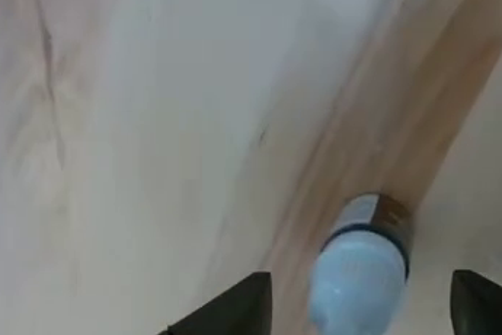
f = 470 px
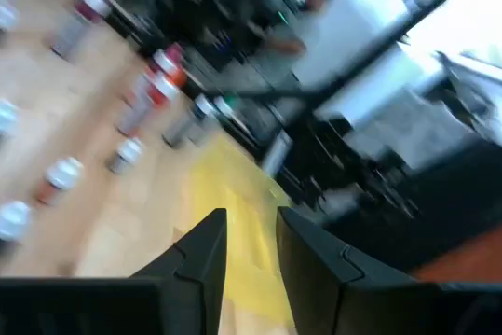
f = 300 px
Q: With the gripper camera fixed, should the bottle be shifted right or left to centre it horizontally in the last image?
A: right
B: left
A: A
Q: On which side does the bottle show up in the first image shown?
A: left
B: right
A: B
